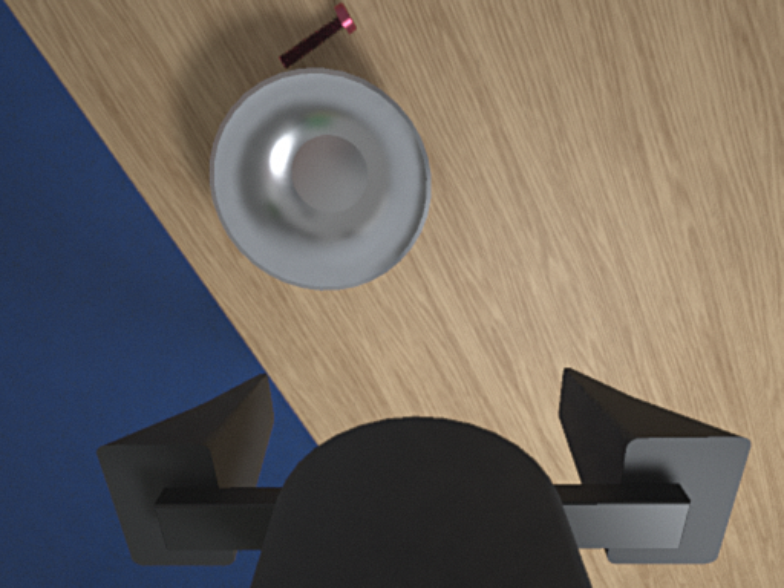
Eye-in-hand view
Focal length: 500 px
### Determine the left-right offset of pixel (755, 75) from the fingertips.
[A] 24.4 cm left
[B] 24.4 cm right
B

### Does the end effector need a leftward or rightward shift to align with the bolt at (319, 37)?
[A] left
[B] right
A

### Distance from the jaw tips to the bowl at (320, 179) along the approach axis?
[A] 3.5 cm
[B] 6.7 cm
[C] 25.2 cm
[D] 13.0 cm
C

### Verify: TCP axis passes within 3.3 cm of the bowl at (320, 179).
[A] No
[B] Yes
A

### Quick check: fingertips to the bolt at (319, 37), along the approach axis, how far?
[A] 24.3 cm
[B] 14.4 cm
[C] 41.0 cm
A

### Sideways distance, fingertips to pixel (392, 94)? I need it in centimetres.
1.3 cm left

